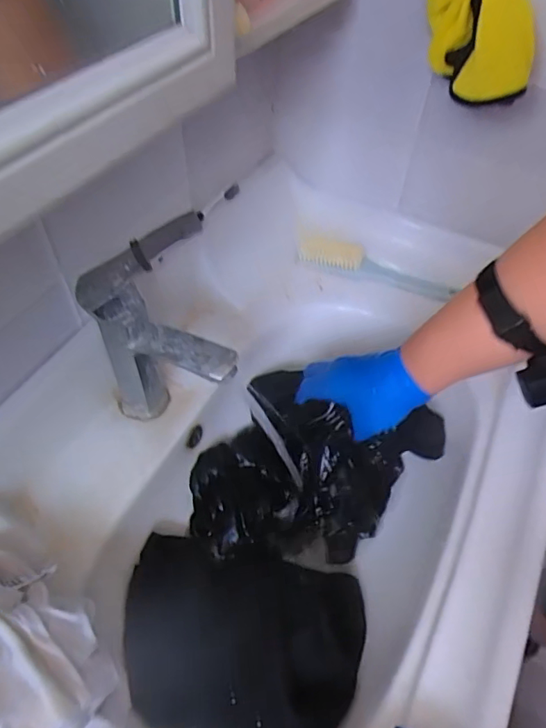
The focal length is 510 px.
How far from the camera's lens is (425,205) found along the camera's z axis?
28.53 inches

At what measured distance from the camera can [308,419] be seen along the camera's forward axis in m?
0.56

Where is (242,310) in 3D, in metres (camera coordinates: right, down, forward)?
(-0.041, -0.070, 0.676)

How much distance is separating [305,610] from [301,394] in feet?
0.73

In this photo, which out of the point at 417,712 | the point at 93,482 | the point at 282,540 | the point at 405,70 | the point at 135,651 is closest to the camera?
the point at 417,712

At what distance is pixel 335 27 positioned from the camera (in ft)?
2.08

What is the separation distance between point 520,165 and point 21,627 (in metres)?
0.71

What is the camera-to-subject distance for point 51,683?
0.34 metres

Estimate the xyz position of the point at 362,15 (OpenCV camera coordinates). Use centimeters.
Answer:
(11.0, -42.7, 62.8)

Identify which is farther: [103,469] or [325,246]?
[325,246]

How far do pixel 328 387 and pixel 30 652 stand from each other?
0.35 metres

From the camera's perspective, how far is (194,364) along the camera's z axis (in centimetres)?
45.6

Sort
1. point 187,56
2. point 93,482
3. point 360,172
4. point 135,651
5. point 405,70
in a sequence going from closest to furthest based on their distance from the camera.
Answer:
point 187,56
point 135,651
point 93,482
point 405,70
point 360,172

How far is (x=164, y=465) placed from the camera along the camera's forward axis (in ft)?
1.84

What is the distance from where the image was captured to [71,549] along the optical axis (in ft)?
1.55

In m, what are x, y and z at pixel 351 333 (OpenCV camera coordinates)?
(0.108, -0.041, 0.703)

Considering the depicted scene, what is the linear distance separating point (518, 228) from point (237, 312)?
1.312ft

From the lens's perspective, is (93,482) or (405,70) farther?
(405,70)

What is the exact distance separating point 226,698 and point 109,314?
1.118ft

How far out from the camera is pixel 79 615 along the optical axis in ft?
1.26

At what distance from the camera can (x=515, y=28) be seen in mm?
487

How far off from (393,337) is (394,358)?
18.3 cm
